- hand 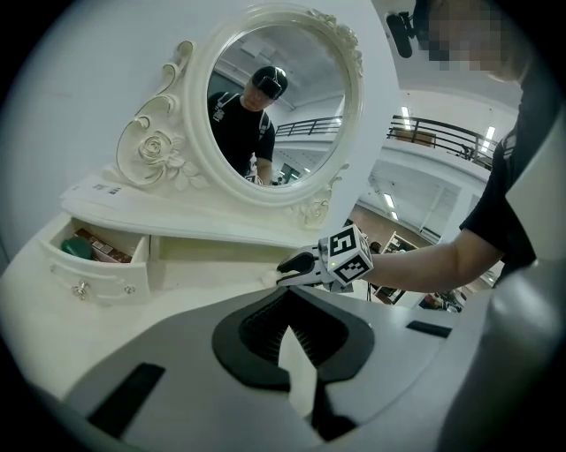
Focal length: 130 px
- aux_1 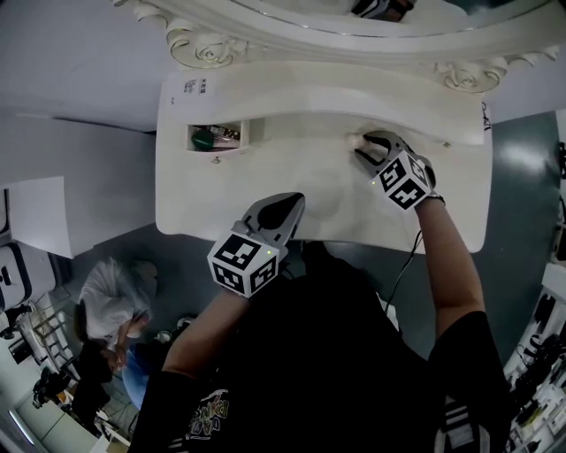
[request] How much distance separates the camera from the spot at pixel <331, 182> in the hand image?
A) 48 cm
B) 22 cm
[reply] A)
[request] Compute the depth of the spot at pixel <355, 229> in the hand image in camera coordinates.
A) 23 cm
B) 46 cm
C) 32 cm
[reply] A)
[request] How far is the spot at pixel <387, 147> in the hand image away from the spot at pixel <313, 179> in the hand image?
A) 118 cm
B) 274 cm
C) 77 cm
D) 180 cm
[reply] B)
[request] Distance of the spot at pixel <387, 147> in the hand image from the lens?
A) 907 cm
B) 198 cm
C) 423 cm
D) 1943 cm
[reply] B)
